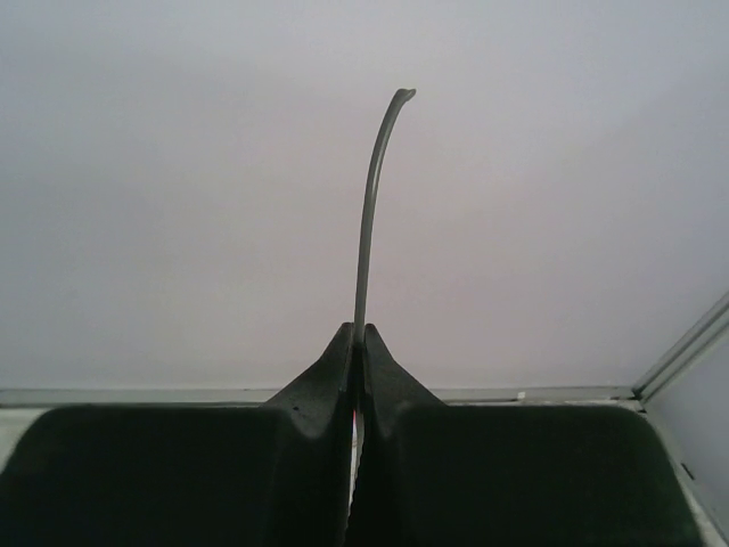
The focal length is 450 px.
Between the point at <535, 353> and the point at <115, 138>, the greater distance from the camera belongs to the point at <535, 353>.
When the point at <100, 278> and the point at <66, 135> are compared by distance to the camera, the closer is the point at <66, 135>.
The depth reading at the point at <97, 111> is 0.417 m.
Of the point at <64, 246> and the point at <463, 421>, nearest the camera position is the point at <463, 421>.
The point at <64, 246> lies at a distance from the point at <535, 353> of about 0.730 m.
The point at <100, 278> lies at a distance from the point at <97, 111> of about 0.222 m.
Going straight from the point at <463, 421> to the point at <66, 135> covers 0.515 m.
